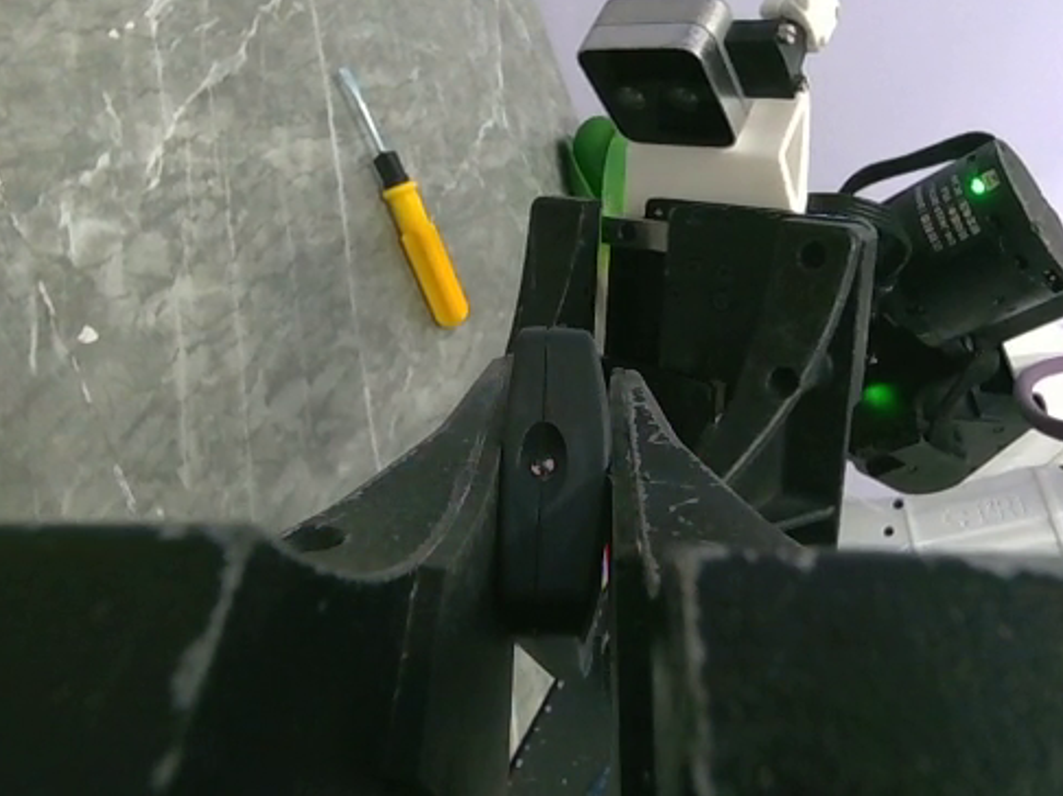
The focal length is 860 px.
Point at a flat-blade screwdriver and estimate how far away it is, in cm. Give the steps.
Location: (423, 243)
Edge pixels: (347, 68), (457, 325)
Apparent span = √((457 - 347)² + (325 - 68)²) = 280 px
Real span ≈ 14.9 cm
Distance from the camera = focal length · real span / apparent span = 860 · 14.9 / 280 = 45.8 cm
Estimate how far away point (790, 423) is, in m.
0.230
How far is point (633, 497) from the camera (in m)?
0.089
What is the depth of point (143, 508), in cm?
27.1
